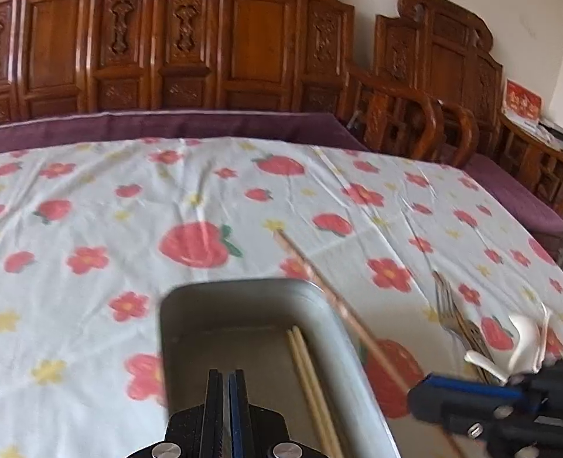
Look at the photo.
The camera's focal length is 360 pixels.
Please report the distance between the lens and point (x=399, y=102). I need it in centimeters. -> 94.1 centimeters
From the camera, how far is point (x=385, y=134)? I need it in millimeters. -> 1015 millimeters
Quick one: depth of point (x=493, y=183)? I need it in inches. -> 42.4 inches
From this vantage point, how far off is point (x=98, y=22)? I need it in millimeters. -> 976 millimeters
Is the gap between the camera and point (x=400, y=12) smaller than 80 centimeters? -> no
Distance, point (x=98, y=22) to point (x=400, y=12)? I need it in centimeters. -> 111.8 centimeters
